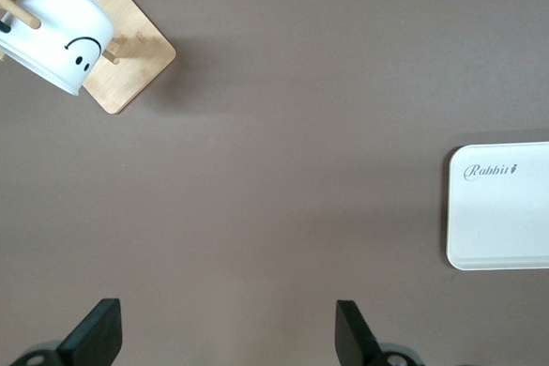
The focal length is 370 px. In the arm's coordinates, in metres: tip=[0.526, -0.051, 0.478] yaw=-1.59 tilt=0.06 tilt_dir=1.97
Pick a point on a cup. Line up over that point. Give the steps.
Cup: pixel (62, 51)
Where the gripper would land: (262, 186)
Gap right in the picture ~ -0.181 m
Gap up in the picture ~ 0.171 m
Picture right, in the arm's axes = (cos(yaw), sin(yaw)) = (cos(-1.59), sin(-1.59)) = (-0.019, -1.000)
Picture up, in the arm's axes = (-sin(yaw), cos(yaw)) = (1.000, -0.019)
Move = gap right * picture right + gap up * picture up = -0.181 * (-0.019, -1.000) + 0.171 * (1.000, -0.019) = (0.174, 0.178) m
Goal = tip + move = (0.526, -0.051) + (0.174, 0.178) = (0.700, 0.127) m
Distance to move = sqrt(0.174**2 + 0.178**2) = 0.249 m
Lined up to begin with (within 0.02 m)? 0.249 >= 0.02, so no
